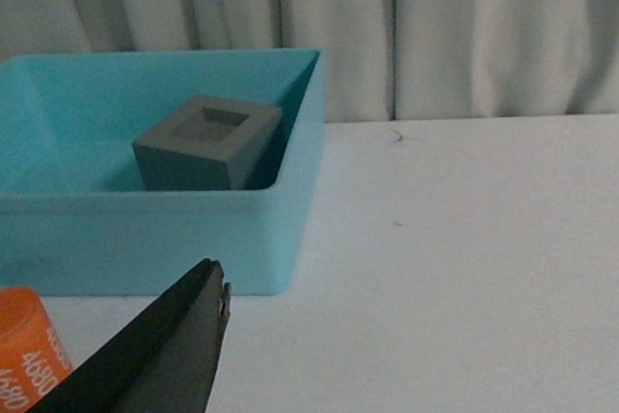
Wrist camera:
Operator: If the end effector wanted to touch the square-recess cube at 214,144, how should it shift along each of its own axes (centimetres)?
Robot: Left 15.2 centimetres, down 17.9 centimetres and forward 33.1 centimetres
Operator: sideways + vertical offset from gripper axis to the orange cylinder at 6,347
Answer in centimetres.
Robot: Left 21.8 centimetres and down 19.3 centimetres
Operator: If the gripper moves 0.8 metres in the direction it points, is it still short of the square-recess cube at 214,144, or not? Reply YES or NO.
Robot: NO
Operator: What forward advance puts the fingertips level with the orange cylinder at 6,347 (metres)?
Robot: 0.142 metres
